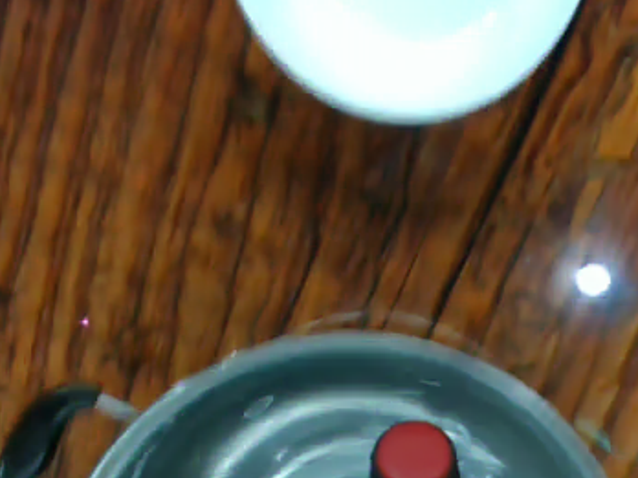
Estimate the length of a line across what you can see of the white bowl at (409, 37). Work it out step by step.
Real size ≈ 12.4 cm
Edge pixels: (263, 43), (554, 43)
Apparent size = 554 − 263 = 291 px
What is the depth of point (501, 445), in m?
0.42
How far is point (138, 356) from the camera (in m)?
0.45
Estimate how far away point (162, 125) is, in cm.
42.8
